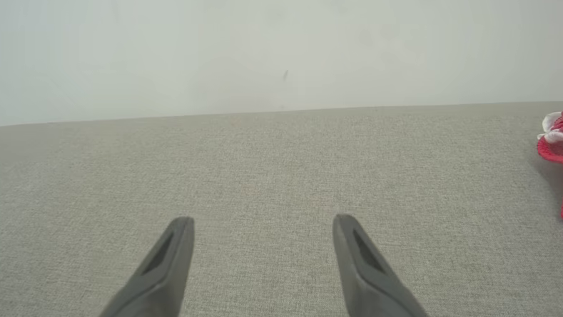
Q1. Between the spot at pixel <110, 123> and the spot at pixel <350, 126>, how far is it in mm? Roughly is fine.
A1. Measured in 3D, the distance from the spot at pixel <350, 126> to the spot at pixel <110, 123> is 337 mm.

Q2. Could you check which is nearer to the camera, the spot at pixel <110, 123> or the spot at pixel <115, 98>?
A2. Of the spot at pixel <115, 98> and the spot at pixel <110, 123>, the one nearer the lens is the spot at pixel <110, 123>.

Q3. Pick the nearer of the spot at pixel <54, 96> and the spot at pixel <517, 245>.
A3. Depth-wise, of the spot at pixel <54, 96> and the spot at pixel <517, 245>, the nearer is the spot at pixel <517, 245>.

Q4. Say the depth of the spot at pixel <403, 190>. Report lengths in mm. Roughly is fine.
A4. The z-distance from the camera to the spot at pixel <403, 190> is 281 mm.

